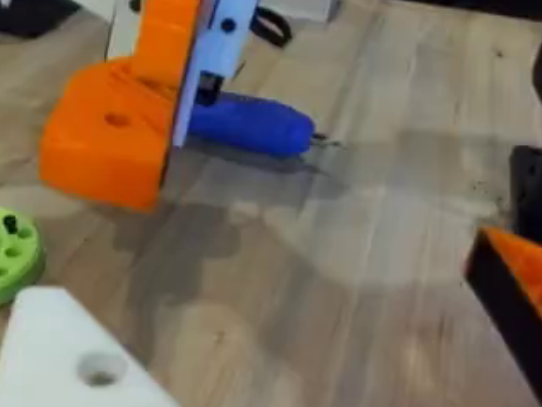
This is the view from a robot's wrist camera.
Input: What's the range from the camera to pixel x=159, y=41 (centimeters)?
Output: 22.5 centimeters
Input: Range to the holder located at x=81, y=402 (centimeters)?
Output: 12.0 centimeters
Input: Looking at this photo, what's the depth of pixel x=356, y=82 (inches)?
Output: 27.3 inches
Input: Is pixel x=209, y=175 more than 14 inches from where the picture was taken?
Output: yes
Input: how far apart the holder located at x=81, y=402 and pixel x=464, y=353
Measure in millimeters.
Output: 317 millimeters
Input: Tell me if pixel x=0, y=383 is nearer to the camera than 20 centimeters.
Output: yes
